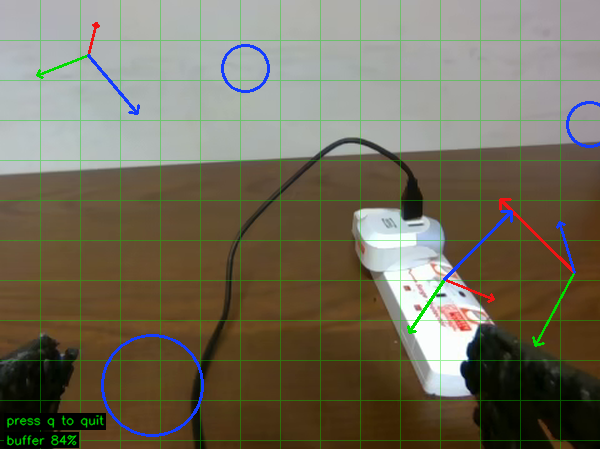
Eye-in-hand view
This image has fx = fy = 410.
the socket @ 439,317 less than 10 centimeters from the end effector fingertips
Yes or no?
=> No
